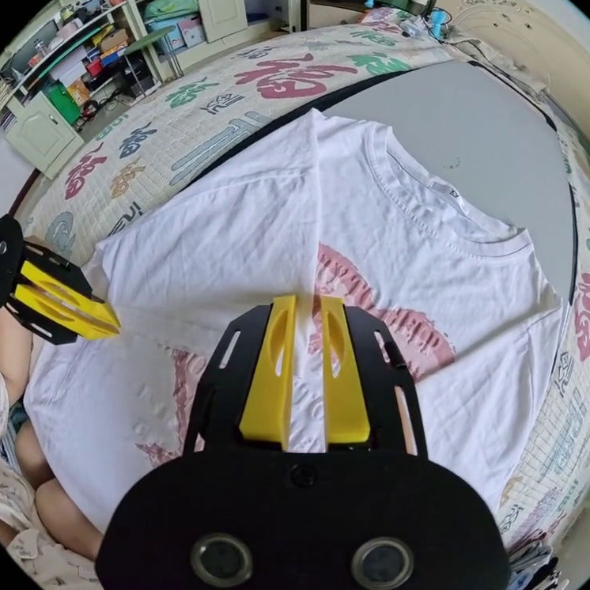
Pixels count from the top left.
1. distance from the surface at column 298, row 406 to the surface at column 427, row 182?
The Euclidean distance from the surface at column 298, row 406 to the surface at column 427, row 182 measures 28.4 cm.
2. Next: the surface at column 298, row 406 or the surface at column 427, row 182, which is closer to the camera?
Between the surface at column 298, row 406 and the surface at column 427, row 182, the lens is nearest to the surface at column 298, row 406.
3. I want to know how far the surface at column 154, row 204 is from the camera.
The surface at column 154, row 204 sits 25.1 cm from the camera.
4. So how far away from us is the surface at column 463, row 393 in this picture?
The surface at column 463, row 393 is at a depth of 16.8 cm.
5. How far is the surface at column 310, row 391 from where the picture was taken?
From the viewpoint of this photo, the surface at column 310, row 391 is 18.2 cm away.
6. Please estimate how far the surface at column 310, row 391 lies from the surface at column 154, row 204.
The straight-line distance between the surface at column 310, row 391 and the surface at column 154, row 204 is 29.5 cm.
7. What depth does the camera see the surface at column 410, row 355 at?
The distance between the lens and the surface at column 410, row 355 is 18.3 cm.
